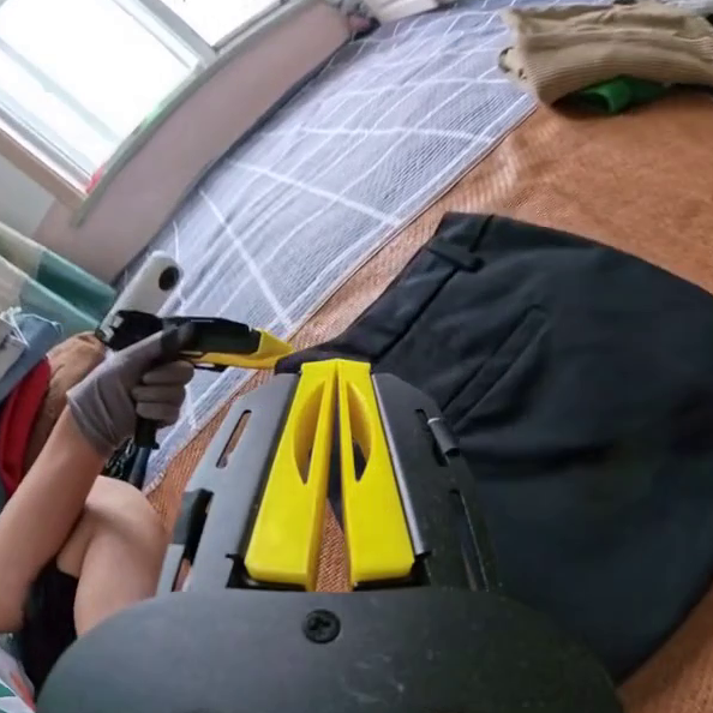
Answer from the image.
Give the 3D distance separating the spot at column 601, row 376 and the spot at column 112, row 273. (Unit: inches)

About 76.1 in

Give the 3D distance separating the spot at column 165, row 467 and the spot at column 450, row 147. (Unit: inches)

About 24.4 in

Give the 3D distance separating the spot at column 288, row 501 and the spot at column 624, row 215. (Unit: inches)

About 13.7 in

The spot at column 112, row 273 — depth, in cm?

About 143.3 cm

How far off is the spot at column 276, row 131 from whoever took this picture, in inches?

About 43.9 in

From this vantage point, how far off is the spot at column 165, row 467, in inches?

About 16.3 in

